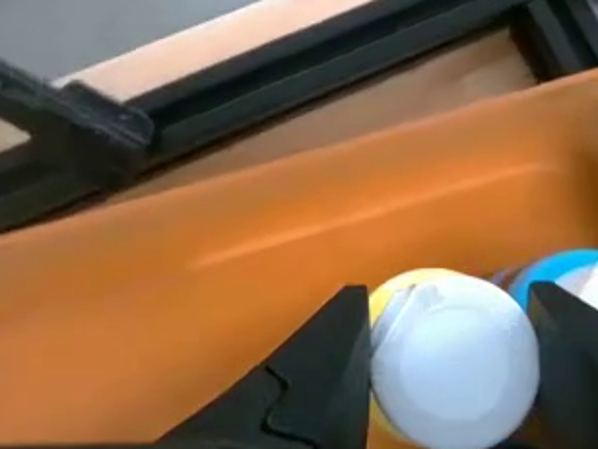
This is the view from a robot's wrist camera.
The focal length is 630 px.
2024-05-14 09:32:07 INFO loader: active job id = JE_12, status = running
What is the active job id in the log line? The active job id is JE_12.
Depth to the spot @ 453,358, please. 9.4 cm
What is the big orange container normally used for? Holding or storing things
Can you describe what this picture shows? A black gripper has its fingers on either side of a white-topped object in an orange container, with a blue and white object beside it and black bars behind.
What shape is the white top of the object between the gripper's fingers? It is round.
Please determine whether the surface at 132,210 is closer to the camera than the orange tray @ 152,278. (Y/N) Y
